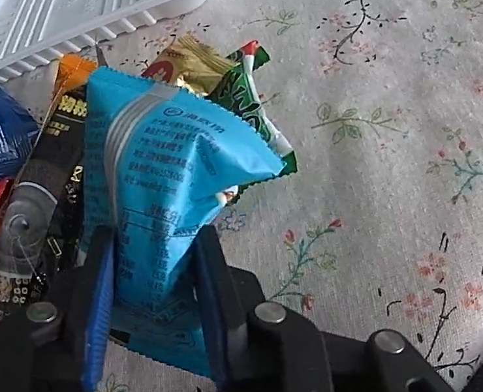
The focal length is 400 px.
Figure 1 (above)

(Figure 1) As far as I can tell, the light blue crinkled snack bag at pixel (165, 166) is 9 cm from the camera.
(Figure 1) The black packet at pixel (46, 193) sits 13 cm from the camera.
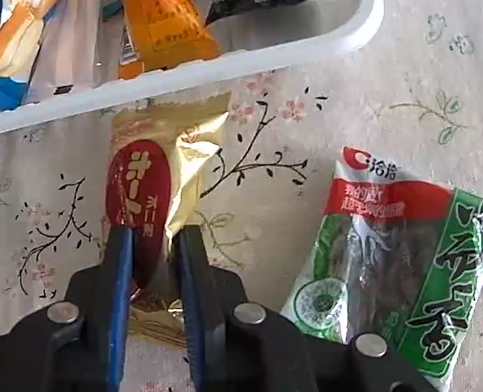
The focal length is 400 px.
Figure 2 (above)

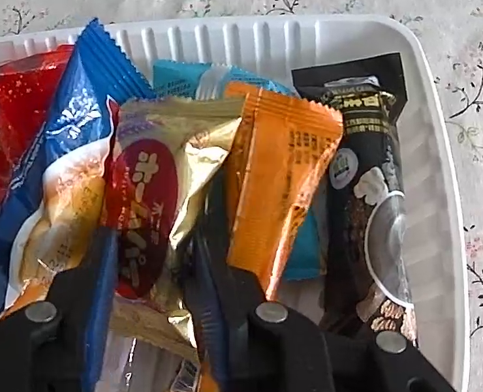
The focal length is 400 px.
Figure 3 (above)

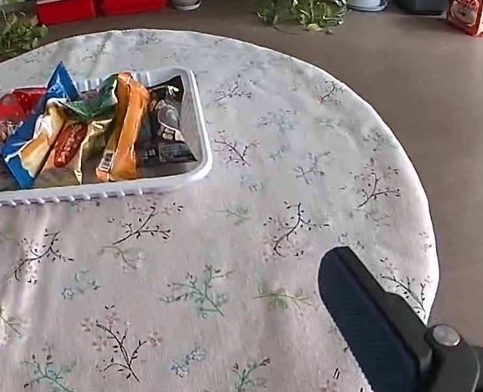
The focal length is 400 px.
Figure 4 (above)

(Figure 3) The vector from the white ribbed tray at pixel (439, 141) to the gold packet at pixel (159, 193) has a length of 11 cm.
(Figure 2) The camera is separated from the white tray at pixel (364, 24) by 12 cm.
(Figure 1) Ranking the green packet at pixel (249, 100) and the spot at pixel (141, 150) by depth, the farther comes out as the green packet at pixel (249, 100).
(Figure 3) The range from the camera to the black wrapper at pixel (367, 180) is 13 cm.
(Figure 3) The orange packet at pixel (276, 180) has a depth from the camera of 12 cm.
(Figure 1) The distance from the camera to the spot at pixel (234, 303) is 8 cm.
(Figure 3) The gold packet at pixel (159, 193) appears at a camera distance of 11 cm.
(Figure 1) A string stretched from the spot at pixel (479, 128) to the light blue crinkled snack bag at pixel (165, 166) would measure 14 cm.
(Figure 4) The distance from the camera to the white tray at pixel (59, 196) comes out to 29 cm.
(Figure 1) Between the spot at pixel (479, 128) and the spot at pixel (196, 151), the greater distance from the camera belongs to the spot at pixel (479, 128).
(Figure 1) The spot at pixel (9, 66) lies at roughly 24 cm from the camera.
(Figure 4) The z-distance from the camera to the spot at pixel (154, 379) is 22 cm.
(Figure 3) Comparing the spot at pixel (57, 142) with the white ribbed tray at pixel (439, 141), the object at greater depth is the white ribbed tray at pixel (439, 141).
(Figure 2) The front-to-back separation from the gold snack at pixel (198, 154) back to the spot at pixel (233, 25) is 3 cm.
